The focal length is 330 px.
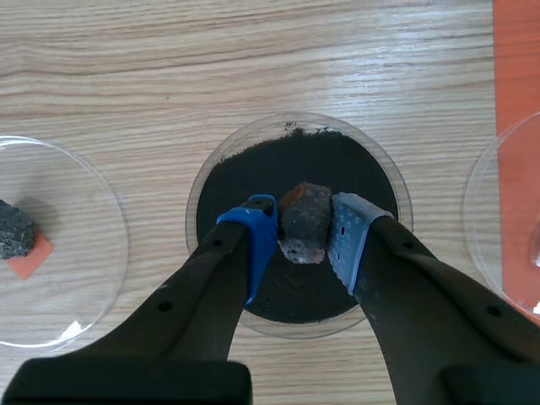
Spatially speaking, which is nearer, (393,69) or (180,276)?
(180,276)

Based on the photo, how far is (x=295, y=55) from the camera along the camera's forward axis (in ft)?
0.472

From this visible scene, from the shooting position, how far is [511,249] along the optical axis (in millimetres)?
143

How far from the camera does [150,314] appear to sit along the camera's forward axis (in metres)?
0.075

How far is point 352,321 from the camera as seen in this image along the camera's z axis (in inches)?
5.77

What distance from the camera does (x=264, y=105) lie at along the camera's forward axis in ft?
0.474

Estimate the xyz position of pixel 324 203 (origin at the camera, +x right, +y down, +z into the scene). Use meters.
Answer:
(0.021, -0.002, 0.137)

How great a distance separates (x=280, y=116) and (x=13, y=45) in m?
0.123

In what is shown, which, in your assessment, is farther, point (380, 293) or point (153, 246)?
point (153, 246)

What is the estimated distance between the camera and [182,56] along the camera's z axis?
14.5 centimetres

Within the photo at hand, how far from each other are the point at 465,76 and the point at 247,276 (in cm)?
12.6

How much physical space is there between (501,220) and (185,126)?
0.144 m

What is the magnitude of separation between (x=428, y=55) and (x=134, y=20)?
5.09 inches

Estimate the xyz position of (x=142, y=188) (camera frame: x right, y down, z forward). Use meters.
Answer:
(-0.058, -0.009, 0.147)

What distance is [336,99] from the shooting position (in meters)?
0.144

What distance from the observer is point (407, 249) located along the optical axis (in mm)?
98

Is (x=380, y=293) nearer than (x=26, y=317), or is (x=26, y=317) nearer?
(x=380, y=293)

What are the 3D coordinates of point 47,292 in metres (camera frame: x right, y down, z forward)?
(-0.103, 0.038, 0.149)

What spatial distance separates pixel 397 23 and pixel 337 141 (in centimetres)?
5.8

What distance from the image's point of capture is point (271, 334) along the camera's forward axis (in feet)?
0.484

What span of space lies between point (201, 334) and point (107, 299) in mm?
89
